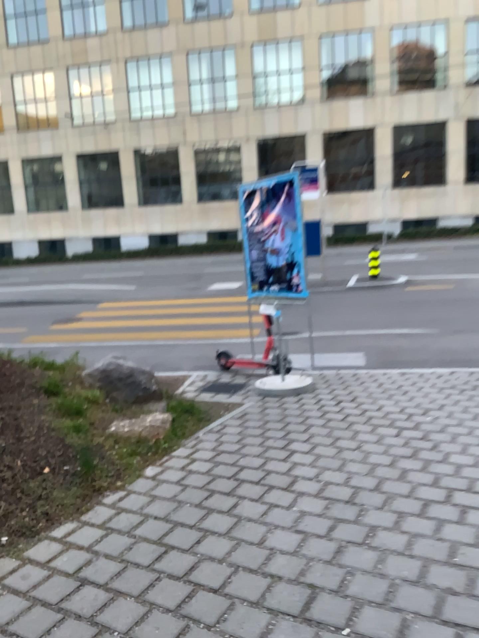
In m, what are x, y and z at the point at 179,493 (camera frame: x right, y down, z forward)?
(-0.36, 1.11, 3.28)

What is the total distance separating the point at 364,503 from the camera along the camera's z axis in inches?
120

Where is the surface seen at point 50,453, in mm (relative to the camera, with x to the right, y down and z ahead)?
(-1257, 945, 3576)

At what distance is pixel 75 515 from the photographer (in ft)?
10.0

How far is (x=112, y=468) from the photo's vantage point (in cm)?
352

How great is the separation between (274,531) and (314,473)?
729 mm

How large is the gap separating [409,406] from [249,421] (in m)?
1.44

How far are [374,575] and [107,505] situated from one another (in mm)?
1576

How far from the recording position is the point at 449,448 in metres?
3.77

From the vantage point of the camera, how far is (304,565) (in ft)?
8.26

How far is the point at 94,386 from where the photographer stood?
469 cm

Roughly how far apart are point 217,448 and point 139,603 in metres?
1.69

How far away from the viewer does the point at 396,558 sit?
2523 millimetres

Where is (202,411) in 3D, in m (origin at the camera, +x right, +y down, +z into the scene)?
(-0.33, 0.91, 4.90)

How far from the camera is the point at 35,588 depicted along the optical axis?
2.46 meters

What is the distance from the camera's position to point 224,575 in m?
2.48

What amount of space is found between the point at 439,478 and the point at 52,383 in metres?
3.09
